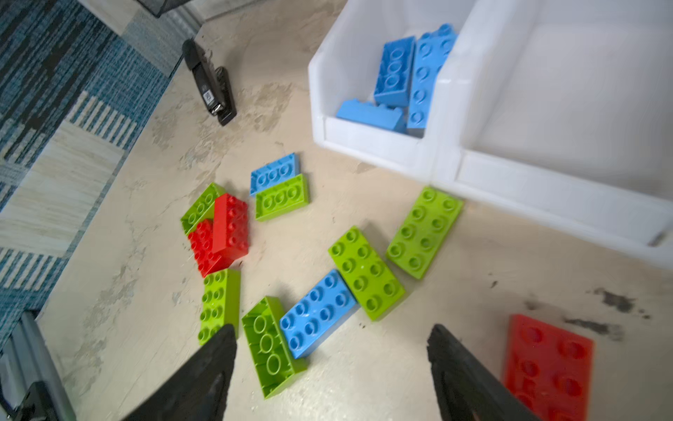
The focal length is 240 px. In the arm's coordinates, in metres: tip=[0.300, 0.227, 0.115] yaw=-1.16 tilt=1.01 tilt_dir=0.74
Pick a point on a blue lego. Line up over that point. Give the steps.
Blue lego: pixel (316, 313)
Where the gripper would land: (390, 338)
Gap right in the image ≈ -0.052 m
Gap up in the image ≈ 0.017 m
Image right, in the arm's axes = (cos(yaw), sin(yaw)) = (cos(-1.16), sin(-1.16)) = (0.399, -0.917)
Image up, in the arm's axes = (-sin(yaw), cos(yaw)) = (0.917, 0.399)
Move = gap right × image right + gap up × image up = -0.052 × (0.399, -0.917) + 0.017 × (0.917, 0.399) = (-0.005, 0.054) m
New position = tip + move = (0.300, 0.227) + (-0.005, 0.054) = (0.295, 0.281) m
Length of the move = √((-0.005)² + 0.054²) = 0.054 m
Lined up before the move (within 0.02 m)? 0.054 ≥ 0.02, so no
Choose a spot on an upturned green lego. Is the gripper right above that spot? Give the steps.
Upturned green lego: pixel (269, 346)
Where the gripper would land: (390, 338)
Gap right in the image ≈ -0.098 m
Gap up in the image ≈ -0.005 m
Image right, in the arm's axes = (cos(yaw), sin(yaw)) = (cos(-1.16), sin(-1.16)) = (0.399, -0.917)
Image up, in the arm's axes = (-sin(yaw), cos(yaw)) = (0.917, 0.399)
Move = gap right × image right + gap up × image up = -0.098 × (0.399, -0.917) + (-0.005) × (0.917, 0.399) = (-0.044, 0.088) m
New position = tip + move = (0.300, 0.227) + (-0.044, 0.088) = (0.256, 0.315) m
Length of the move = √((-0.044)² + 0.088²) = 0.098 m
Lined up (within 0.02 m)? 0.098 ≥ 0.02, so no
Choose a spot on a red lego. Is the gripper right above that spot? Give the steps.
Red lego: pixel (546, 367)
Where the gripper would land: (390, 338)
Gap right in the image ≈ 0.083 m
Gap up in the image ≈ -0.011 m
Image right, in the arm's axes = (cos(yaw), sin(yaw)) = (cos(-1.16), sin(-1.16)) = (0.399, -0.917)
Image up, in the arm's axes = (-sin(yaw), cos(yaw)) = (0.917, 0.399)
Move = gap right × image right + gap up × image up = 0.083 × (0.399, -0.917) + (-0.011) × (0.917, 0.399) = (0.023, -0.081) m
New position = tip + move = (0.300, 0.227) + (0.023, -0.081) = (0.323, 0.146) m
Length of the move = √(0.023² + (-0.081)²) = 0.084 m
Lined up (within 0.02 m)? 0.084 ≥ 0.02, so no
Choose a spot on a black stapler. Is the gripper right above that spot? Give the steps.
Black stapler: pixel (211, 83)
Where the gripper would land: (390, 338)
Gap right in the image ≈ -0.226 m
Gap up in the image ≈ 0.327 m
Image right, in the arm's axes = (cos(yaw), sin(yaw)) = (cos(-1.16), sin(-1.16)) = (0.399, -0.917)
Image up, in the arm's axes = (-sin(yaw), cos(yaw)) = (0.917, 0.399)
Move = gap right × image right + gap up × image up = -0.226 × (0.399, -0.917) + 0.327 × (0.917, 0.399) = (0.210, 0.338) m
New position = tip + move = (0.300, 0.227) + (0.210, 0.338) = (0.510, 0.565) m
Length of the move = √(0.210² + 0.338²) = 0.398 m
Lined up (within 0.02 m)? 0.398 ≥ 0.02, so no
